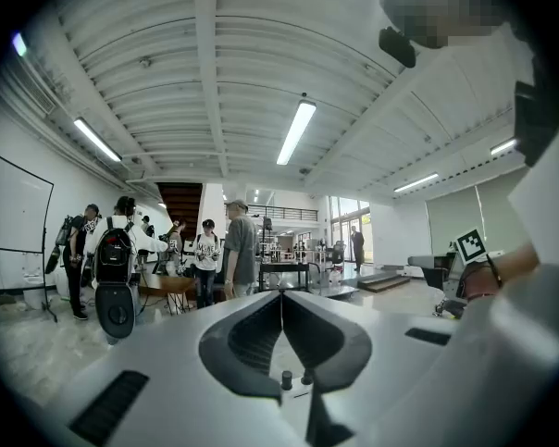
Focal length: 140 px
In this image, the surface at (216, 191) is behind the surface at (295, 135) by roughly 6.1 feet.
The surface at (339, 161) lies at roughly 8.4 feet from the camera.
The range from the camera to the surface at (280, 153) is 6.3 feet.
